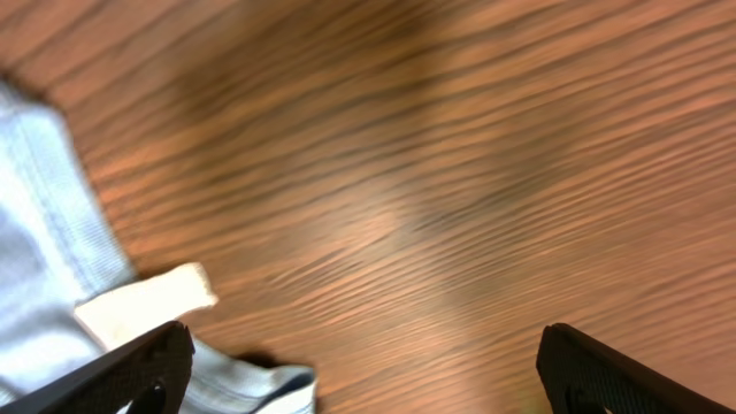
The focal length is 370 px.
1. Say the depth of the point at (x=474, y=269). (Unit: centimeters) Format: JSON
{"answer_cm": 18}
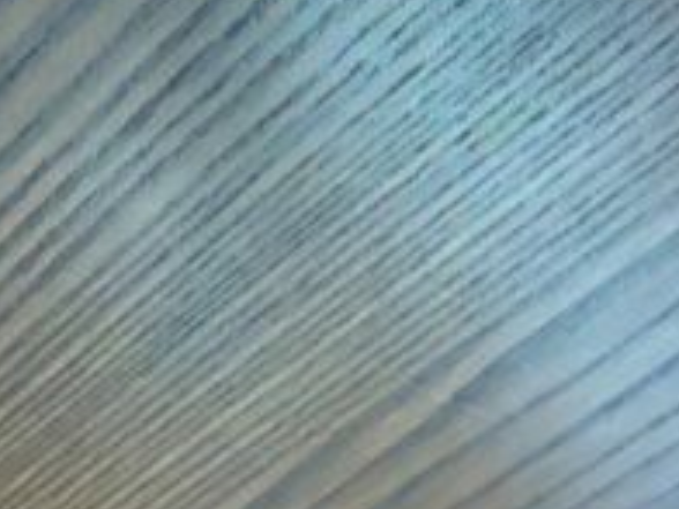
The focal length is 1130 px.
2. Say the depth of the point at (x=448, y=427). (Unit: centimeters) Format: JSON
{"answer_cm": 20}
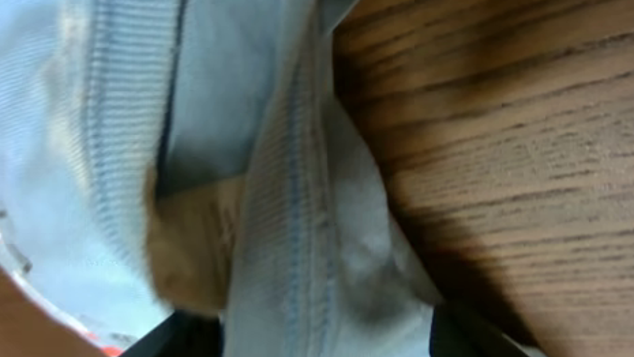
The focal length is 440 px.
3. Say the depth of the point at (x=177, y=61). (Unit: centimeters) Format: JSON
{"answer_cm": 8}
